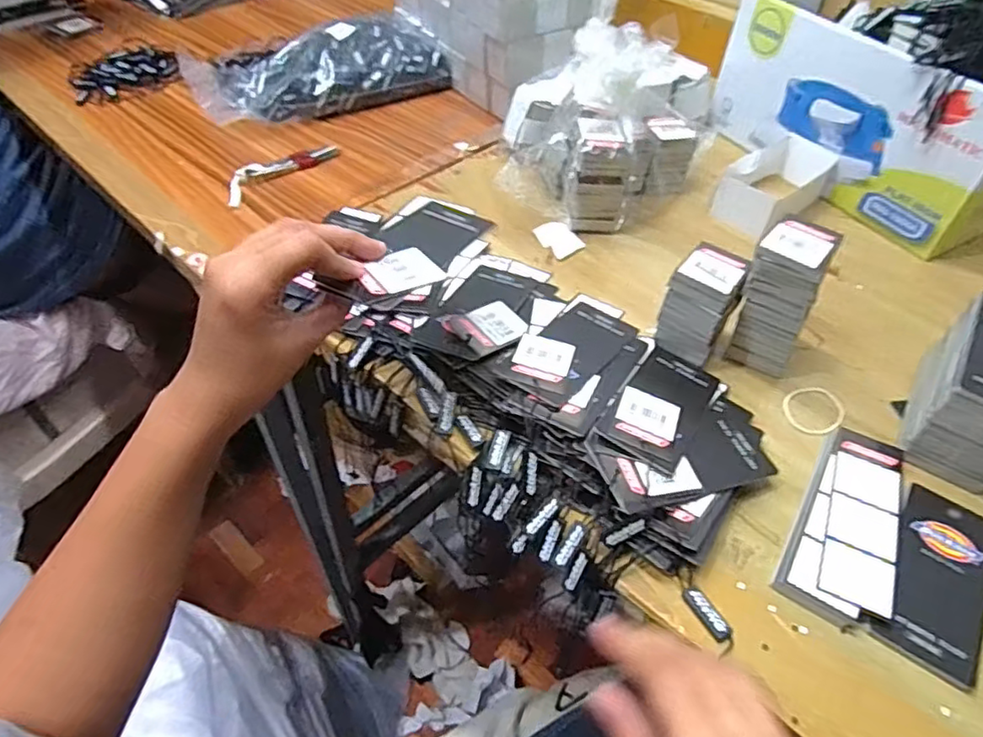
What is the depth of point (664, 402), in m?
0.381
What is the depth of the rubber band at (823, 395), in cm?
41.4
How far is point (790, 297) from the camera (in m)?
0.388
